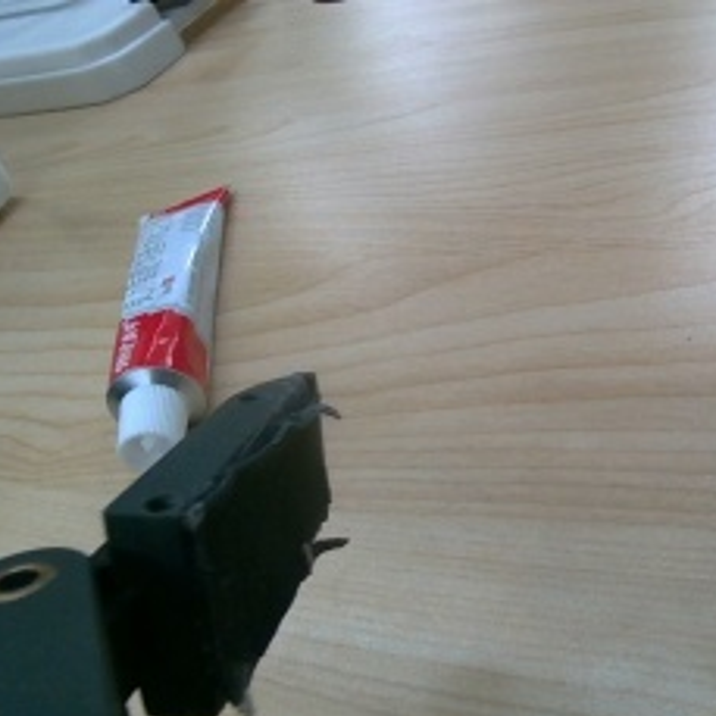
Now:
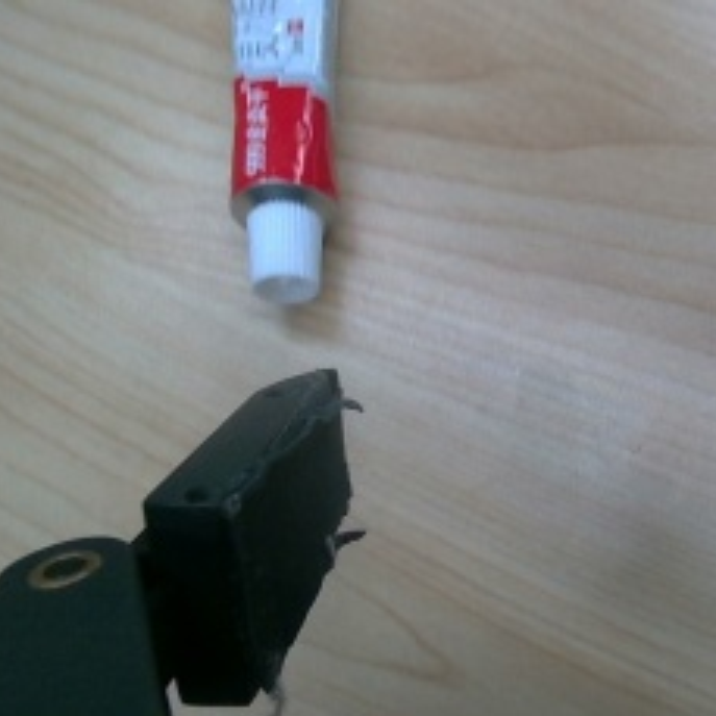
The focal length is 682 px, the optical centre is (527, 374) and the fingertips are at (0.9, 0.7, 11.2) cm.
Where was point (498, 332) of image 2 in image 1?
[353, 444]
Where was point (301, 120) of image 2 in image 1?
[165, 328]
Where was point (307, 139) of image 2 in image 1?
[169, 340]
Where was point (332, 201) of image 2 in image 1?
[198, 385]
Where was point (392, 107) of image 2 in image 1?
[258, 320]
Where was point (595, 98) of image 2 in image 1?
[418, 262]
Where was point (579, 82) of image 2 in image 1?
[404, 257]
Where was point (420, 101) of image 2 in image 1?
[280, 309]
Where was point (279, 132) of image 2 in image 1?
[145, 340]
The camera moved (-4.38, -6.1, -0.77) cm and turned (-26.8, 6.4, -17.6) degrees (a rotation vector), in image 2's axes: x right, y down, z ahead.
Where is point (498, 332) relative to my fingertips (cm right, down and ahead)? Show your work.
Match in image 1: (353, 444)
Lens distortion: small
With the camera's turn undone = (353, 444) rotated by (26.8, -6.4, 17.6) degrees = (288, 35)
Shift in y = 35 − 332 = -297 px
Pixels from centre = 35 − 374 = -339 px
Depth = (focal length × move down − pixels from centre × move ahead) / shift = (682 × (-6.1) − (-339) × (-0.77)) / (-297) = (-4160.2 − 261.03) / (-297) = -4421.23 / (-297) = 14.9 cm
Right of the camera = (x − centre x) × depth / focal length = (498 − 527) × 14.9 / 682 = -0.6 cm
Down from the camera = (y − centre y) × depth / focal length = (332 − 374) × 14.9 / 682 = -0.9 cm
From the fingertips = (right, down, depth) − fingertips = (-0.6, -0.9, 14.9) − (0.9, 0.7, 11.2) = (-1.5, -1.6, 3.7) cm
Would the fingertips close on that exact spot? no
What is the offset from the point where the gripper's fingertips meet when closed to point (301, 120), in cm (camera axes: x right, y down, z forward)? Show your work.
Match in image 1: (165, 328)
Lens distortion: small
With the camera's turn undone = (165, 328) rotated by (26.8, -6.4, 17.6) degrees = (66, -212)
Shift in y = -212 − 120 = -332 px
Pixels from centre = -212 − 374 = -586 px
Depth = (focal length × move down − pixels from centre × move ahead) / shift = (682 × (-6.1) − (-586) × (-0.77)) / (-332) = (-4160.2 − 451.22) / (-332) = -4611.42 / (-332) = 13.9 cm
Right of the camera = (x − centre x) × depth / focal length = (301 − 527) × 13.9 / 682 = -4.6 cm
Down from the camera = (y − centre y) × depth / focal length = (120 − 374) × 13.9 / 682 = -5.2 cm
From the fingertips = (right, down, depth) − fingertips = (-4.6, -5.2, 13.9) − (0.9, 0.7, 11.2) = (-5.5, -5.9, 2.7) cm
Would the fingertips close on that exact spot? no
